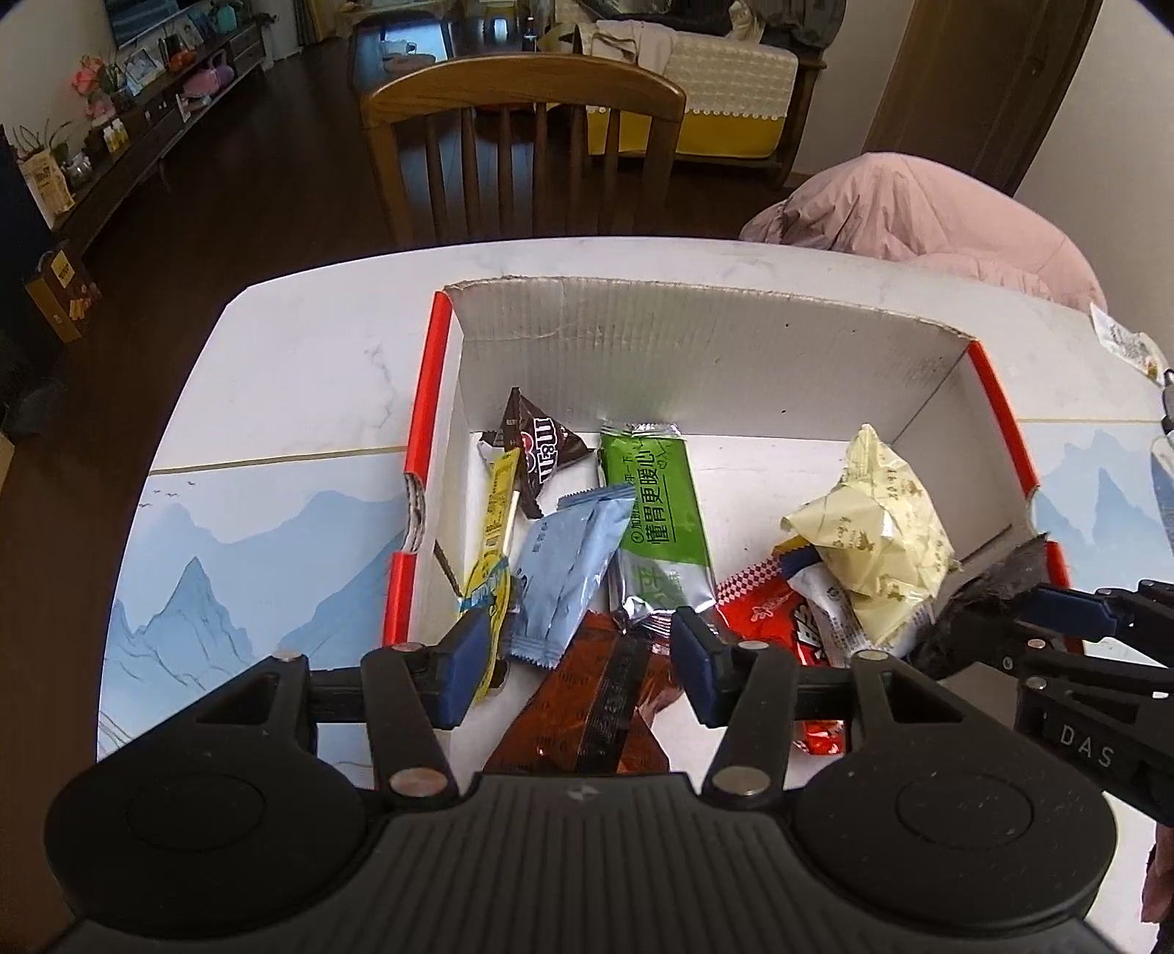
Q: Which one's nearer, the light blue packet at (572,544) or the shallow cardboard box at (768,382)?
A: the light blue packet
